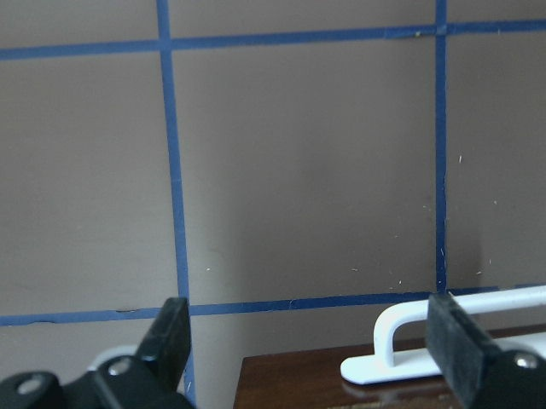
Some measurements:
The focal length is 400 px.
Q: The white bar handle sideways from the fingers: how far? Say it as you would aloud.
A: right six centimetres
Q: How far does the arm still need to advance before the fingertips are even with the white bar handle? Say it as you would aloud.
A: six centimetres
